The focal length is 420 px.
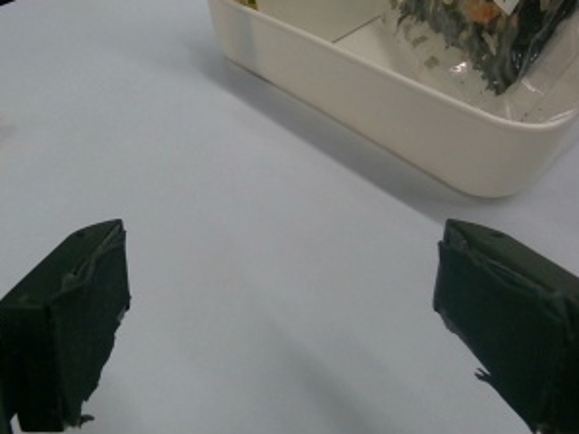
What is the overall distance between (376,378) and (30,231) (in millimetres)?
176

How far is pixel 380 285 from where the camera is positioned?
0.588ft

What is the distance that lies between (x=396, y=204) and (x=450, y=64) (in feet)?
0.256

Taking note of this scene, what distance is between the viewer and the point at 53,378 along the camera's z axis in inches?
2.45

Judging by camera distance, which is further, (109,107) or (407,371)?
(109,107)

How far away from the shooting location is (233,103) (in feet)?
0.866

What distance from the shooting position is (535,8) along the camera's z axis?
17.6 centimetres

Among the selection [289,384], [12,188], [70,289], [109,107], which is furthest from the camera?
[109,107]

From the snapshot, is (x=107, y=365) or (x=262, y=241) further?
(x=262, y=241)

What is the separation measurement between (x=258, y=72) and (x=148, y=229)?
0.128 m

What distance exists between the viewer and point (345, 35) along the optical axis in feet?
0.989

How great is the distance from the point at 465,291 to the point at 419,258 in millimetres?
102

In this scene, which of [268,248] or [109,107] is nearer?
[268,248]

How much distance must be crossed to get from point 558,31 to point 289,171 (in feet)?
0.404

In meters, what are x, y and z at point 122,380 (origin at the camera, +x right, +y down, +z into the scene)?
(-0.064, 0.063, 0.154)

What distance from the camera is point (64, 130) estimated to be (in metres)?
0.250

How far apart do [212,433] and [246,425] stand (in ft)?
0.041

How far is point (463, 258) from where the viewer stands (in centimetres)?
8.8

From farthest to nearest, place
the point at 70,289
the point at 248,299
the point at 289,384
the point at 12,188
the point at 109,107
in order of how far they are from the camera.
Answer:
the point at 109,107 > the point at 12,188 > the point at 248,299 > the point at 289,384 > the point at 70,289

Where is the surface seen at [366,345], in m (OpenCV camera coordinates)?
(0.029, 0.049, 0.163)

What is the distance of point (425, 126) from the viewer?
19.1 cm

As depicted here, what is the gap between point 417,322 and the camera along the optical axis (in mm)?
169

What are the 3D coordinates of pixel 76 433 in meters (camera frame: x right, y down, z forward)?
(-0.076, 0.078, 0.142)
